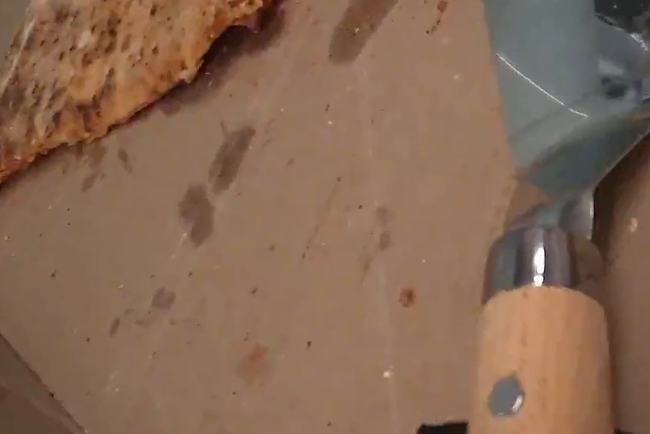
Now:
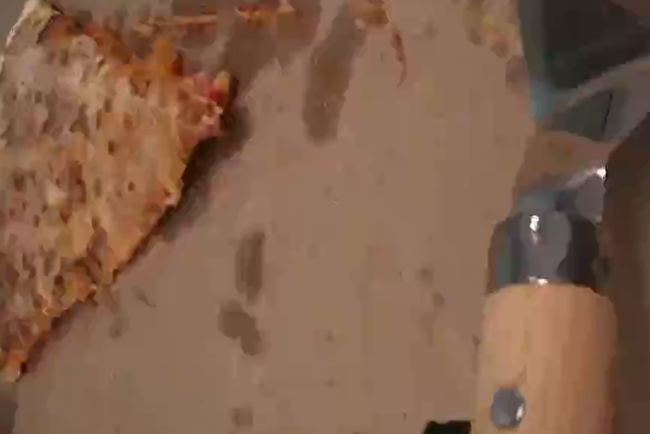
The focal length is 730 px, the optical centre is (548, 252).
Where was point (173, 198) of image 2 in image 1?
[188, 73]
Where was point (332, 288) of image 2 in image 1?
[293, 201]
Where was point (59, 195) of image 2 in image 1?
[89, 40]
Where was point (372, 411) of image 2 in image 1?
[282, 330]
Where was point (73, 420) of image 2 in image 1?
[16, 254]
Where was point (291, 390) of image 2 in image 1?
[217, 287]
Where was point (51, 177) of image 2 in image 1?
[90, 22]
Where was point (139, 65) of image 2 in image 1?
out of view
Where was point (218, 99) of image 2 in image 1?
out of view
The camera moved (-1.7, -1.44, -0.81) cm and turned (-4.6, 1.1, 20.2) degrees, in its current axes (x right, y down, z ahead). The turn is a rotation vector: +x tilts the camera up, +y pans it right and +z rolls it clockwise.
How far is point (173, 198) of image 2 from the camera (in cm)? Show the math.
Same point in image 1: (188, 73)
Lens distortion: too large to triangulate
Depth by eye ~ 25.0 cm
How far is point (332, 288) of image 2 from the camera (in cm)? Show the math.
Same point in image 1: (293, 201)
Lens distortion: small
With the camera's turn undone = (293, 201) rotated by (4.6, -1.1, -20.2) degrees = (264, 237)
Shift in x = 264 - 332 = -68 px
Pixels from centre = 264 - 548 = -284 px
Depth = (focal length * move right - pixels from centre * move ahead) / shift = (730 * (-1.7) - (-284) * (-0.81)) / (-68) = (-1241 - 230.04) / (-68) = -1471.04 / (-68) = 21.6 cm
